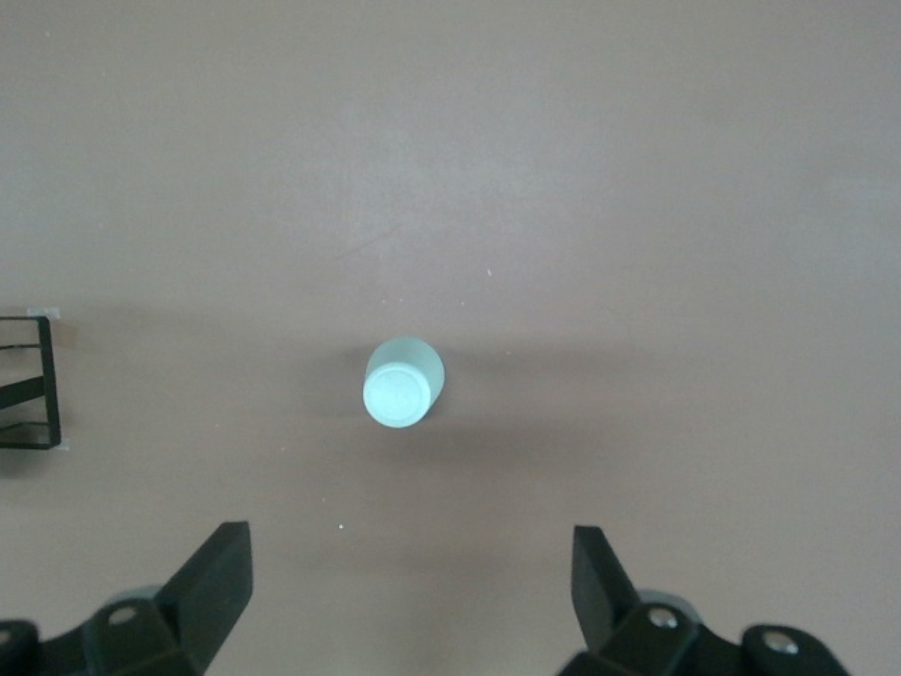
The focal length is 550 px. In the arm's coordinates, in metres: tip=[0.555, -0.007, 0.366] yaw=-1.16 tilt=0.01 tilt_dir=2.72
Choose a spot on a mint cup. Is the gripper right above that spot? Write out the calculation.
Mint cup: at (403, 383)
Going straight down, the gripper lands at: (442, 354)
Error right in the image ≈ -0.031 m
Error up in the image ≈ -0.011 m
Image right, in the arm's axes = (cos(yaw), sin(yaw)) = (cos(-1.16), sin(-1.16)) = (0.399, -0.917)
Image up, in the arm's axes = (-sin(yaw), cos(yaw)) = (0.917, 0.399)
Move = error right · image right + error up · image up = -0.031 · (0.399, -0.917) + (-0.011) · (0.917, 0.399) = (-0.022, 0.024) m
New position = tip + move = (0.555, -0.007) + (-0.022, 0.024) = (0.533, 0.017) m
Distance to move = √((-0.022)² + 0.024²) = 0.033 m
Lined up (within 0.02 m)? 0.033 ≥ 0.02, so no
